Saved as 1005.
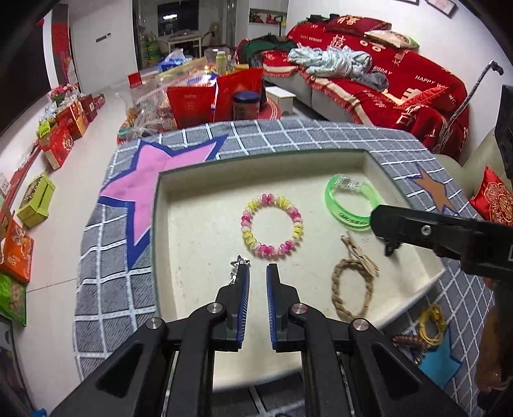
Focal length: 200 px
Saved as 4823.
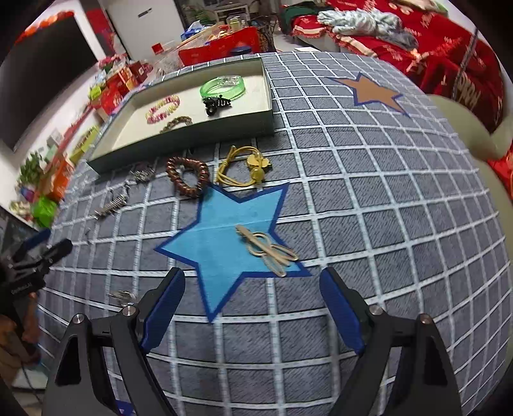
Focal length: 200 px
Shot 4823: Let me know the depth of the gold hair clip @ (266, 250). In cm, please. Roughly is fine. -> 15 cm.
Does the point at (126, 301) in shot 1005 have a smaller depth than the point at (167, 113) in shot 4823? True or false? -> True.
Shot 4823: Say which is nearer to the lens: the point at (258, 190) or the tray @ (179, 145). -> The point at (258, 190).
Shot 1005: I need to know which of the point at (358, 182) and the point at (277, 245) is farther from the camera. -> The point at (358, 182).
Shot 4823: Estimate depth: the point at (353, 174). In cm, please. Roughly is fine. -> 17 cm.
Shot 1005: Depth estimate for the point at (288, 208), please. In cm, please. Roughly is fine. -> 21 cm.
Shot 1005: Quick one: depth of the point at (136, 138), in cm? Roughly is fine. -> 55 cm.
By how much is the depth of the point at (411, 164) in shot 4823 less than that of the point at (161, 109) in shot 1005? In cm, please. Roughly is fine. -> 38 cm.
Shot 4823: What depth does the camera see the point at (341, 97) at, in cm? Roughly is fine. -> 24 cm.
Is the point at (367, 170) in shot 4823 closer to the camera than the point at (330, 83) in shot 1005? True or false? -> True.
